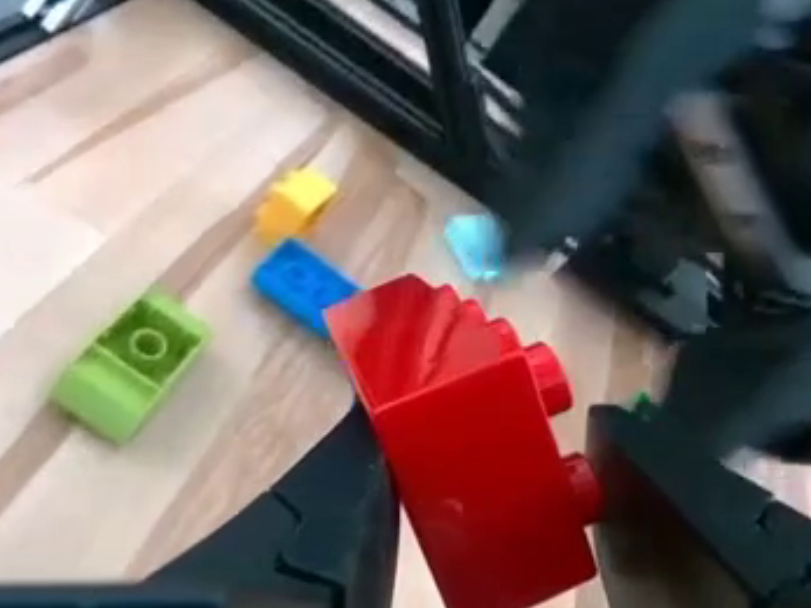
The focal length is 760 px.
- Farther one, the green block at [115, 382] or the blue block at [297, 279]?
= blue block
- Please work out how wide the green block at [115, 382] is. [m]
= 0.034
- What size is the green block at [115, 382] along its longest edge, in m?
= 0.057
